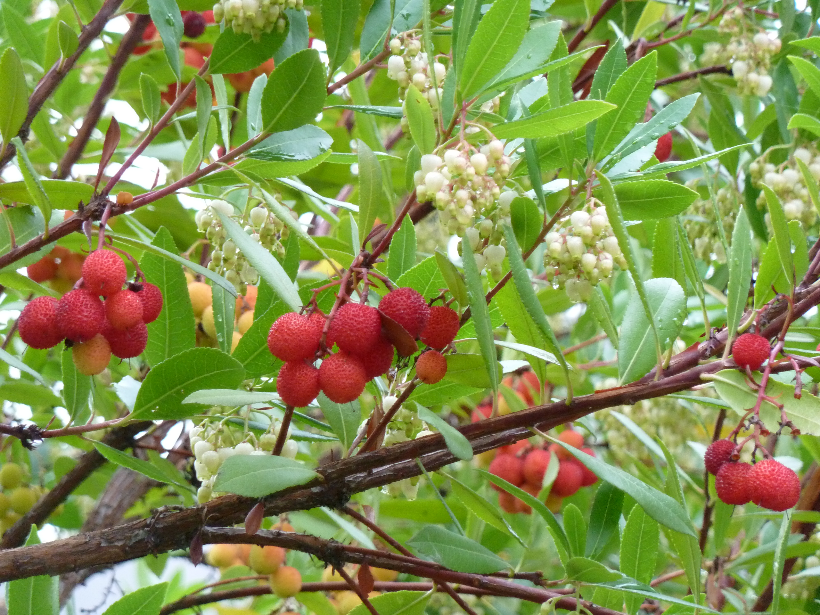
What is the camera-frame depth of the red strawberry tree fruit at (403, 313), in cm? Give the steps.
Opposite edges: (383, 296), (423, 330)
Real span across the view: about 2.2 cm
Span in the image = sqrt((423 - 383)^2 + (330 - 296)^2) = 52 px
Focal length: about 6120 px
Depth = focal length * real span / span in the image = 6120 * 2.2 / 52 = 258.9 cm
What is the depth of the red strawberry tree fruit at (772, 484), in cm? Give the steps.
Opposite edges: (773, 458), (773, 510)
Real span across the view: about 2.2 cm
Span in the image = 510 - 458 = 52 px
Depth = focal length * real span / span in the image = 6120 * 2.2 / 52 = 258.9 cm
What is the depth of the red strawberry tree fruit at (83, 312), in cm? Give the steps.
Opposite edges: (80, 288), (81, 342)
Real span across the view: about 2.3 cm
Span in the image = sqrt((81 - 80)^2 + (342 - 288)^2) = 54 px
Depth = focal length * real span / span in the image = 6120 * 2.3 / 54 = 260.7 cm
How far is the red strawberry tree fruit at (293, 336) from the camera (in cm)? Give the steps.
Opposite edges: (267, 336), (321, 336)
Real span across the view: about 2.1 cm
Span in the image = 321 - 267 = 54 px
Depth = focal length * real span / span in the image = 6120 * 2.1 / 54 = 238.0 cm
